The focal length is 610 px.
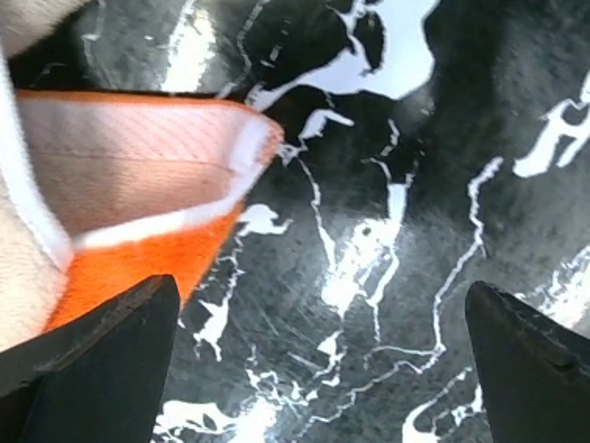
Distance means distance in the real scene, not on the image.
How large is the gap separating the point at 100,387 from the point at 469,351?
4.83 inches

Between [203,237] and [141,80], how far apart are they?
4.5 centimetres

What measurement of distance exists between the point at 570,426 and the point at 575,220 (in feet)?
0.301

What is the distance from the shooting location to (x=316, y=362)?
194 mm

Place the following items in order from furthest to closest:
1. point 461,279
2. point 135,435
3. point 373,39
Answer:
point 461,279
point 373,39
point 135,435

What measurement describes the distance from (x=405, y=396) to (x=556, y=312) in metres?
0.055

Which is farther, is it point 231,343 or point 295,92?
point 231,343

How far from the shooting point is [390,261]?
0.176 metres

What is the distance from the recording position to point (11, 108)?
138 millimetres

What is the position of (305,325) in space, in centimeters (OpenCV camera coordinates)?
(0.3, 3.2, 18.9)

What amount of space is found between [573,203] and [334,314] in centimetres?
7.6

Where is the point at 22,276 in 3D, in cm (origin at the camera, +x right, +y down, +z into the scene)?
(-6.7, 1.4, 15.4)

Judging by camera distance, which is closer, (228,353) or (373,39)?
(373,39)

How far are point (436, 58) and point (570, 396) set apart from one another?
0.303 ft

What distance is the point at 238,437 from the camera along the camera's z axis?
0.691ft

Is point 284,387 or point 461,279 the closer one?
point 461,279

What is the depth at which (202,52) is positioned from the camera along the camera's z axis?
0.156 meters

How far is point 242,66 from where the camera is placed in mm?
157

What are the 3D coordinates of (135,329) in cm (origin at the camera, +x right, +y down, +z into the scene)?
(-3.0, 2.1, 11.7)

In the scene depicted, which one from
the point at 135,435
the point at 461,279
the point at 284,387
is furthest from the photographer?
the point at 284,387

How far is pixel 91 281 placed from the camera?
16.4cm

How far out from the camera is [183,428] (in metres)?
0.211

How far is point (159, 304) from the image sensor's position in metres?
0.134
